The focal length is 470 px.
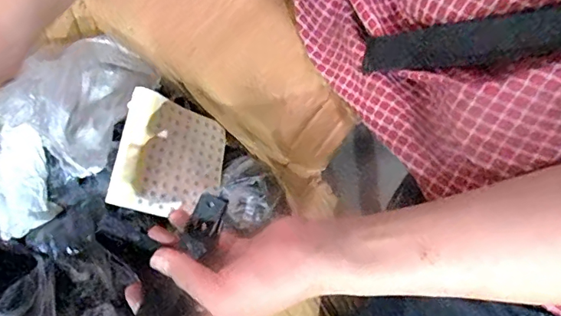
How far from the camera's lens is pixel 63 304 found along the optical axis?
50.5 centimetres

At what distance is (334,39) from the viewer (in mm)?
465

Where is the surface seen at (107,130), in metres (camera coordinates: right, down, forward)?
(-0.206, -0.032, 0.545)

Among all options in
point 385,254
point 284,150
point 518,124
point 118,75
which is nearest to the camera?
point 385,254

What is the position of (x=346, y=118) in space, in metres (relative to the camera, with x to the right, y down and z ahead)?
(0.061, -0.037, 0.463)

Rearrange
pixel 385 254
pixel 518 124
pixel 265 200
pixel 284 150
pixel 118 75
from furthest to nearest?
pixel 118 75
pixel 265 200
pixel 284 150
pixel 518 124
pixel 385 254

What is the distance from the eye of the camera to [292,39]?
1.593 ft

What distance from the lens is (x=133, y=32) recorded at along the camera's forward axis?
506 mm

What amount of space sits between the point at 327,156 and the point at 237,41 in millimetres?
152

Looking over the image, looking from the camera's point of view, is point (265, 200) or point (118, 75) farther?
point (118, 75)

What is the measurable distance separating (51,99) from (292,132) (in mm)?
241

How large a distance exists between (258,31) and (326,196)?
0.184 m

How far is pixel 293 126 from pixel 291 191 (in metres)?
0.069

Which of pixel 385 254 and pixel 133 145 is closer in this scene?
pixel 385 254

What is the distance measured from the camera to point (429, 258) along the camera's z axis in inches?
11.82

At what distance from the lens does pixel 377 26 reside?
16.65 inches

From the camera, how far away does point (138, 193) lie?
1.574ft

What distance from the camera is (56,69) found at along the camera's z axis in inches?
18.54

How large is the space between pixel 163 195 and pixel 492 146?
31.8cm

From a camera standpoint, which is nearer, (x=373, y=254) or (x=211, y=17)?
(x=373, y=254)

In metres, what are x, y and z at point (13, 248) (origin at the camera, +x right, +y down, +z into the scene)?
(-0.305, 0.102, 0.509)

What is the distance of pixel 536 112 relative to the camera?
33.3 cm

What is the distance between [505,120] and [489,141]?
0.017 metres
